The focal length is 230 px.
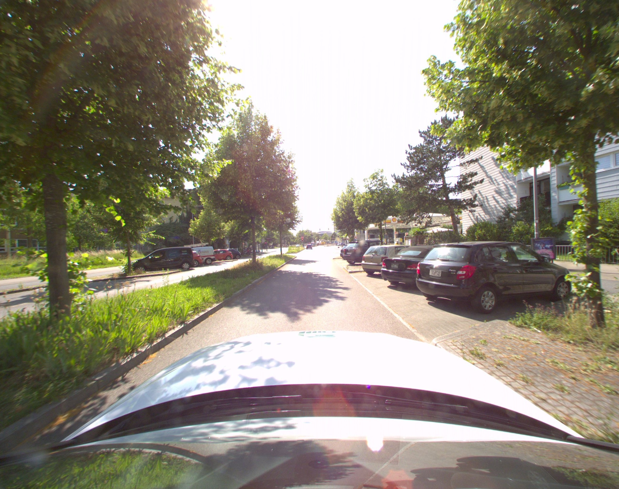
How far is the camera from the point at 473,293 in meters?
4.71

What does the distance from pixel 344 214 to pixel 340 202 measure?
1926mm

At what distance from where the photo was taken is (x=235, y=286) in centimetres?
738

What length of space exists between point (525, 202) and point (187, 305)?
935 inches

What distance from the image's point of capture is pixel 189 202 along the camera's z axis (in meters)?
4.20

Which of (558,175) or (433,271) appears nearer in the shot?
(433,271)

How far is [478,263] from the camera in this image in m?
4.85

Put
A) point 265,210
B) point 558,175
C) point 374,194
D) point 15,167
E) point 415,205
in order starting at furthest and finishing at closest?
point 415,205, point 558,175, point 374,194, point 265,210, point 15,167

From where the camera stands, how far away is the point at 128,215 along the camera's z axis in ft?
11.5

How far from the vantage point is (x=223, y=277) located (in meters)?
9.75

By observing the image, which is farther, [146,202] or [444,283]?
[444,283]

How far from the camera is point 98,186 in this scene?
128 inches

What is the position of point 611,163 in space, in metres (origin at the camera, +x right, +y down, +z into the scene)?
(17.27, -4.56, 13.41)

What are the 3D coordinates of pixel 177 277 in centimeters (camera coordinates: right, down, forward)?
(-781, 192, 1329)

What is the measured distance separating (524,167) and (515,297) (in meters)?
3.12

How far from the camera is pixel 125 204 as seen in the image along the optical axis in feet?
11.9

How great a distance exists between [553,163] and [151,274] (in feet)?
59.9

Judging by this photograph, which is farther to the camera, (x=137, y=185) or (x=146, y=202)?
(x=146, y=202)

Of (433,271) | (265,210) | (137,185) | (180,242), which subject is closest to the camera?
(137,185)

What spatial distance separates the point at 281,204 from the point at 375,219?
554cm

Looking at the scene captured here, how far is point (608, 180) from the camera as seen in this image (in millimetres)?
13477

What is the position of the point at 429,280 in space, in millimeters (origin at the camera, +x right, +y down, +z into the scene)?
(2770, 885, 5558)

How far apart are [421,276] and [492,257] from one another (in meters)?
1.52
